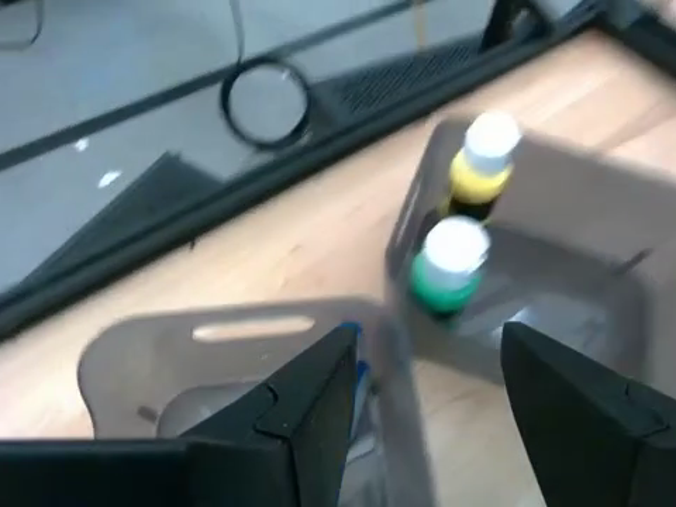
At what distance from the camera does the surface at (278, 147) appear? (Unit: m) No need to be exact.
Answer: The surface at (278, 147) lies at roughly 1.45 m from the camera.
Along the viewing direction, how far away is the surface at (618, 234)? (Unit: m) No need to be exact.
Answer: From the look of it, the surface at (618, 234) is 0.30 m from the camera.
Find the depth of the surface at (472, 111). (Unit: m) No need to be exact.
Answer: The distance from the camera to the surface at (472, 111) comes out to 0.40 m.
